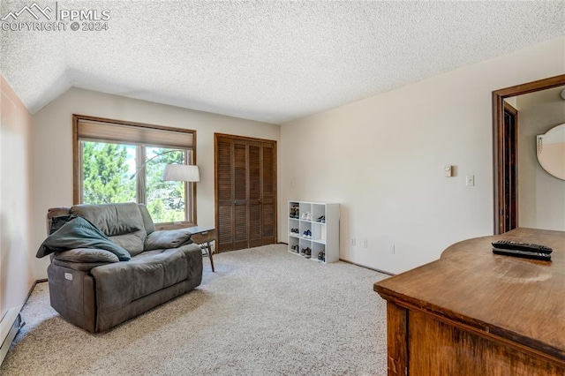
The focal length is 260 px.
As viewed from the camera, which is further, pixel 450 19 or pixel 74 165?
pixel 74 165

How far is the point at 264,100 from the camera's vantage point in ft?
12.8

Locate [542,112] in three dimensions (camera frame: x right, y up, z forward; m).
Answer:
(3.09, 0.90, 3.15)

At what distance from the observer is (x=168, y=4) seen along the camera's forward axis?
71.9 inches

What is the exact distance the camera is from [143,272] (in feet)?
7.57

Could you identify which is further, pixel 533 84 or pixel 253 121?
pixel 253 121

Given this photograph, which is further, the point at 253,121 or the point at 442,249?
the point at 253,121

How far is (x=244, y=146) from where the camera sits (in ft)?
16.4

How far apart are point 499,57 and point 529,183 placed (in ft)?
5.21

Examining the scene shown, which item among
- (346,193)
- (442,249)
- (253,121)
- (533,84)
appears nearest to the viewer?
(533,84)

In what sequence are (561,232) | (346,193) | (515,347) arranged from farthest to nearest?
(346,193) > (561,232) > (515,347)

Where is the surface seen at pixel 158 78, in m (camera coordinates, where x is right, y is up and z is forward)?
(-1.45, 1.27, 3.09)

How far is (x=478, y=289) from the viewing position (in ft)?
2.86

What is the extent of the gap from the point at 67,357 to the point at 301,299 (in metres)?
1.89

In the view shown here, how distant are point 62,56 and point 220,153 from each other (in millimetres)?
2486

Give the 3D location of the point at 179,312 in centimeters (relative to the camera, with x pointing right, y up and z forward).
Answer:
(-95, -114, 244)

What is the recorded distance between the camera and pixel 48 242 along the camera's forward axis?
2.12m

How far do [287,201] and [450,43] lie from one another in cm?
361

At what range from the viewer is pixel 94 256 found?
2.09 meters

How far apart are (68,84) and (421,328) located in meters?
4.17

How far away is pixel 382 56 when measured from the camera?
2.57m

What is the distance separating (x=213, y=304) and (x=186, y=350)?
0.75 metres

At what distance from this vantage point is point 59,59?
2457 millimetres
